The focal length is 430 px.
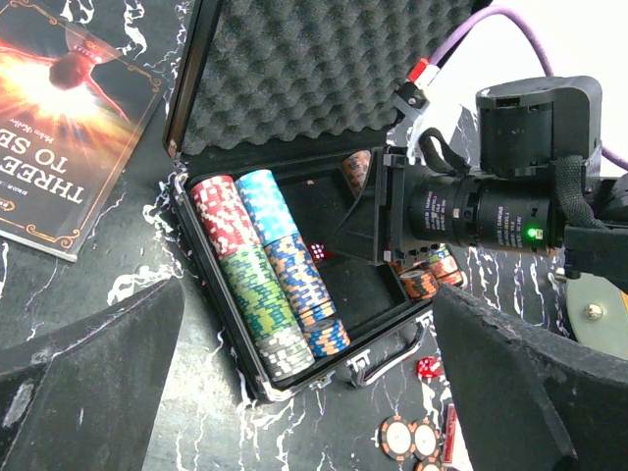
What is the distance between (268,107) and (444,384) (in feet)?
1.15

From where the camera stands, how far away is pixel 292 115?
1.333ft

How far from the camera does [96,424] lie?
9.1cm

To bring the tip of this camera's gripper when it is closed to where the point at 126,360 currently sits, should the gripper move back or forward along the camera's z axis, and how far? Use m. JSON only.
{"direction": "back", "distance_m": 0.045}

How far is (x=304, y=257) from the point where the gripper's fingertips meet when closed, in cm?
23.0

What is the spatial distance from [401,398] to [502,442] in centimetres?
36.2

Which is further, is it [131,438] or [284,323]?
[284,323]

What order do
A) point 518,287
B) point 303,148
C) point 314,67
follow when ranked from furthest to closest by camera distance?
point 518,287 > point 303,148 > point 314,67

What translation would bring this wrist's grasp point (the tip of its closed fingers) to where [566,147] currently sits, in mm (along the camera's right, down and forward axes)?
(159, -73, 111)

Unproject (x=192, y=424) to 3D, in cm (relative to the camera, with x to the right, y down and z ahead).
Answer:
(-9.2, 14.4, 32.0)

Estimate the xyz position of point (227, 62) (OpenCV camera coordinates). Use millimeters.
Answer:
(-64, -127, 311)

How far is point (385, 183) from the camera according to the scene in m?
0.34

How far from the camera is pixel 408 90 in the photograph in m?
0.34

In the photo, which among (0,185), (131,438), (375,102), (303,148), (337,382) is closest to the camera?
(131,438)

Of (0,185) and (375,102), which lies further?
(375,102)

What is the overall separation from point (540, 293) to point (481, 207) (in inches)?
16.78

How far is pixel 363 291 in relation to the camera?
0.45 m

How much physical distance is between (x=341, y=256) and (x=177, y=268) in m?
0.17

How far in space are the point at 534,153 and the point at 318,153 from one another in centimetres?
23.2

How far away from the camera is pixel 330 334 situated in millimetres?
363

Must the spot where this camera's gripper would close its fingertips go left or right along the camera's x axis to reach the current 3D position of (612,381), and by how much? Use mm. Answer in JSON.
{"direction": "right", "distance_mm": 49}

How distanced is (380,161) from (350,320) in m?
0.17

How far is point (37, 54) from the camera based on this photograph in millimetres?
360

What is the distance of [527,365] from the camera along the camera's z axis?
0.08 meters

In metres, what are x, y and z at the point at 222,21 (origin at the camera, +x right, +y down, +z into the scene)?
(-0.060, -0.140, 0.275)

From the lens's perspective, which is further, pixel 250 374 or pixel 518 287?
pixel 518 287

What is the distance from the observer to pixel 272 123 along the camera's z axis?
402mm
